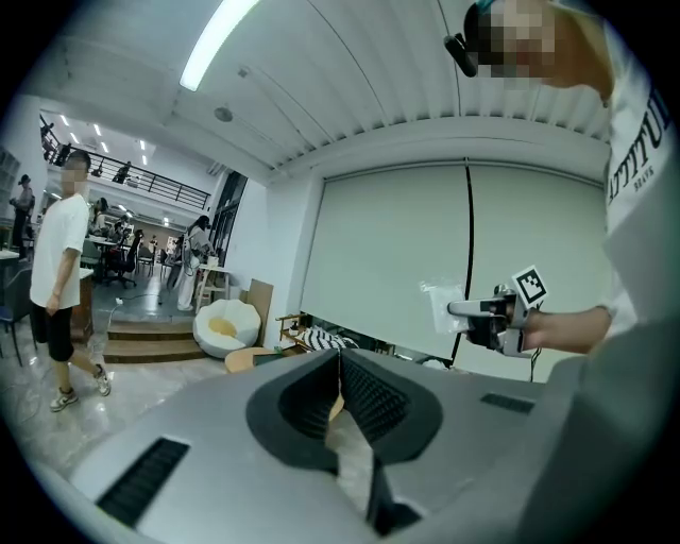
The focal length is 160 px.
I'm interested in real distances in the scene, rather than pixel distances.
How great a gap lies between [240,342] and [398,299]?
6.180ft

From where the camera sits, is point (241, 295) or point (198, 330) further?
point (241, 295)

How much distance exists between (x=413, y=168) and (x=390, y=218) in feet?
2.121

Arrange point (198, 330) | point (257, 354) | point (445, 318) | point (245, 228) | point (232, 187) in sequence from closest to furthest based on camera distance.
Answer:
point (445, 318)
point (257, 354)
point (198, 330)
point (245, 228)
point (232, 187)

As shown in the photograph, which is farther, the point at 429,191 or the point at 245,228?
the point at 245,228

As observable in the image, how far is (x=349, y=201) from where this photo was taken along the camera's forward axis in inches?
73.28

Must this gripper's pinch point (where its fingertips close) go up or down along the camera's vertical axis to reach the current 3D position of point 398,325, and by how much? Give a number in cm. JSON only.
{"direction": "down", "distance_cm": 45.1}

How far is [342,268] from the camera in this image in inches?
70.35

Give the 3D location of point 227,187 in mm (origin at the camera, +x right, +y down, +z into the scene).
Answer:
(-4466, -3342, 5204)

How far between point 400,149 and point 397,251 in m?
1.095

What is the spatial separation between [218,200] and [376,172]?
6.829 meters

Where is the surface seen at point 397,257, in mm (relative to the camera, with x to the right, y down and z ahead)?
(554, -128, 1474)

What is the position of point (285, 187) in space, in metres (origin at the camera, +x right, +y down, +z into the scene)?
(-0.874, -1.342, 2.326)

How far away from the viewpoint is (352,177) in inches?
74.44

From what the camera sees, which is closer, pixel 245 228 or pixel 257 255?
pixel 257 255

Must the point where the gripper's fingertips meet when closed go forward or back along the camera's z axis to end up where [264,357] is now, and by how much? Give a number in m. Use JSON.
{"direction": "forward", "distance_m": 1.037}

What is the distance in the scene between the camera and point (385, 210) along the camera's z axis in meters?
1.599

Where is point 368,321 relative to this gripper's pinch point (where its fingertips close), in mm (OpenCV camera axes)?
(275, 453, 1441)

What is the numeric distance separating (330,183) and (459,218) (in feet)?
5.451

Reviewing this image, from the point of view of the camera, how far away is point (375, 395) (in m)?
0.069

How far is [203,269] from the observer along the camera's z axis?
2.176 meters

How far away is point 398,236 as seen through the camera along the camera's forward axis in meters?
1.493

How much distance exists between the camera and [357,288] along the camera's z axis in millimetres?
1659

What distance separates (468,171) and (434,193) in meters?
0.445

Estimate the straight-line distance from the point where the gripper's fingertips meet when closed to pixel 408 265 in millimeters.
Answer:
1450

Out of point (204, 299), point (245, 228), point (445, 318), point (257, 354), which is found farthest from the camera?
point (245, 228)

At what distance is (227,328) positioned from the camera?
181.5 cm
